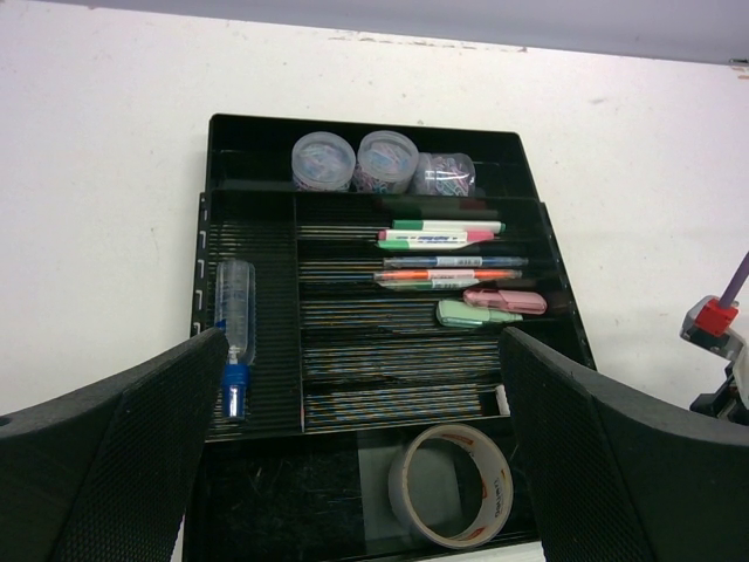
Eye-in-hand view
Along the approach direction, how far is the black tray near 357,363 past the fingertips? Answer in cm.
About 13.2 centimetres

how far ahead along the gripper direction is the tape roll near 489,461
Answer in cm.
About 5.2 centimetres

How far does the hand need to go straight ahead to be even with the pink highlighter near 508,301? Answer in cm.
About 19.4 centimetres

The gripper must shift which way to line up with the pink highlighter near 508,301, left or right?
Right

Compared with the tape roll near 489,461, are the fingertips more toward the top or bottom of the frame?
Top

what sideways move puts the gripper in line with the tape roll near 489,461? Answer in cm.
Right: 9.3 centimetres

